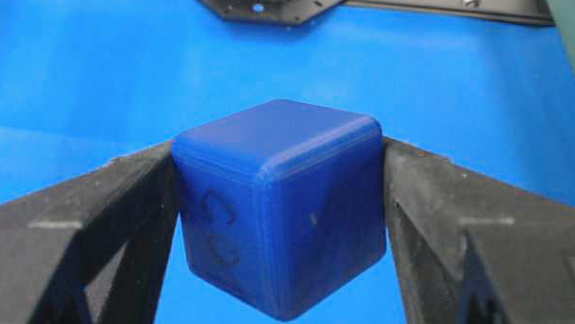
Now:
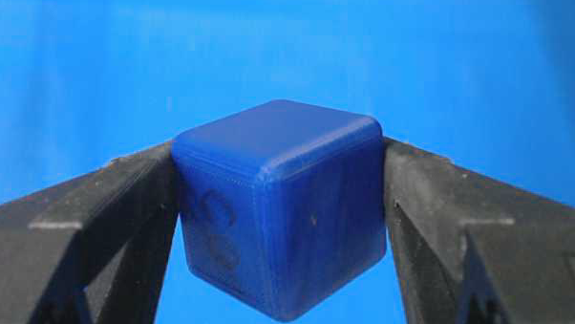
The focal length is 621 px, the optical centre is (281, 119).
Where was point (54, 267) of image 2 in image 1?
on the gripper
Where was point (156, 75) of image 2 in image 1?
hidden
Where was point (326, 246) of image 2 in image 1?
moved
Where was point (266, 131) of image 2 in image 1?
moved
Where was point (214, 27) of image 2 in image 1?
hidden
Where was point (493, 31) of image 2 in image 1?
hidden
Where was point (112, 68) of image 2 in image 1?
hidden
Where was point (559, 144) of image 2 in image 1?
hidden
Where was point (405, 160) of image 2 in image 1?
on the gripper
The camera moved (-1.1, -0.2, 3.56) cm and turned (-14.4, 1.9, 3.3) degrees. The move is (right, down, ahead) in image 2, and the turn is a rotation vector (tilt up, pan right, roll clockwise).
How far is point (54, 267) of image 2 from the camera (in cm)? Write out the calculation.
In image 1: it moves with the camera, so can't triangulate
Depth by eye ≈ 7.8 cm
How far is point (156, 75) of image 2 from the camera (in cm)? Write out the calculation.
In image 1: hidden, so can't triangulate
Depth by eye ≈ 47.8 cm
